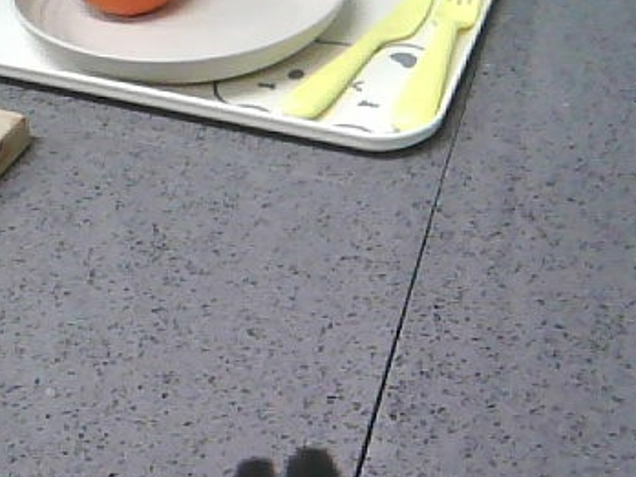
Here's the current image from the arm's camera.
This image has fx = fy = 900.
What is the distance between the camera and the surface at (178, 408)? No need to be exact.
331 mm
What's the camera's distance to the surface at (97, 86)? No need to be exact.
476 mm
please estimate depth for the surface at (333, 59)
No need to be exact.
503 mm
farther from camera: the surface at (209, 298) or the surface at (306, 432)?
The surface at (209, 298)
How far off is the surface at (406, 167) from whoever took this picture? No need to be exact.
445 mm
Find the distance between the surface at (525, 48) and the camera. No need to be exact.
531 mm
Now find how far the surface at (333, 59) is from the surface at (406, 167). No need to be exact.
94 mm
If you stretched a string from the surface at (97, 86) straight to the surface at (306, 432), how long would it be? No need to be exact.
241 mm
